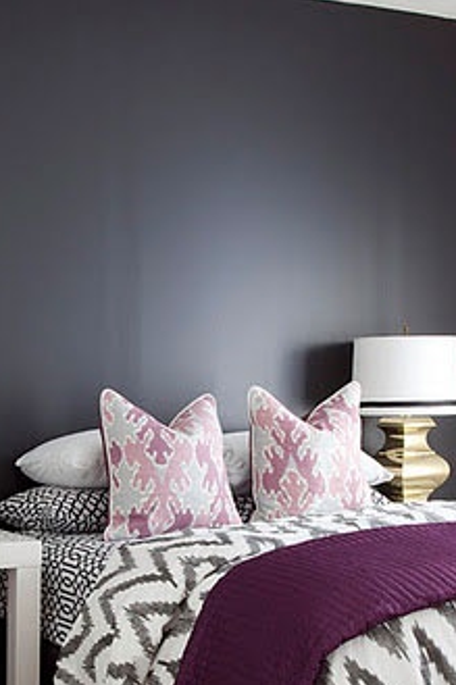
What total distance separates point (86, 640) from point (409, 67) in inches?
114

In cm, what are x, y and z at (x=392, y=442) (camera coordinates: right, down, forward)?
(59, 36, 505)

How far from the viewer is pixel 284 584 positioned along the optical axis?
283 centimetres

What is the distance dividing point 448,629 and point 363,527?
88 cm

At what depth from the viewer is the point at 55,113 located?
15.3ft

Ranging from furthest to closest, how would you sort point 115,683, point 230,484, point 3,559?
point 230,484
point 3,559
point 115,683

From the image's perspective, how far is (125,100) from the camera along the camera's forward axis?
15.8ft

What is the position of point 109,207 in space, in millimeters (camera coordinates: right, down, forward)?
(-397, -450, 4750)

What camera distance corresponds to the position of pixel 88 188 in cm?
472

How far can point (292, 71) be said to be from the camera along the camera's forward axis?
5130 millimetres

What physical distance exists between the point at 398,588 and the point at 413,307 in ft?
8.97

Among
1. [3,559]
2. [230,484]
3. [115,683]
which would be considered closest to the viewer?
[115,683]

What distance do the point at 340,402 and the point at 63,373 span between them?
91cm

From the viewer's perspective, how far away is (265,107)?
5077mm

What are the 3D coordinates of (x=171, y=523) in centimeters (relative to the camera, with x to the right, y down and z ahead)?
(-16, 51, 395)

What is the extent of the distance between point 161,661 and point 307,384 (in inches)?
83.3

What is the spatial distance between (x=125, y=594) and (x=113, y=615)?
0.06 metres

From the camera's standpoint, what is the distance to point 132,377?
4.75 meters

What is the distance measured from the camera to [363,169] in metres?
5.28

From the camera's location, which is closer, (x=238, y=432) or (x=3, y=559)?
(x=3, y=559)

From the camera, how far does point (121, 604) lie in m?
3.21

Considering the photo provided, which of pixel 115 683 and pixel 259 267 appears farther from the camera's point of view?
pixel 259 267
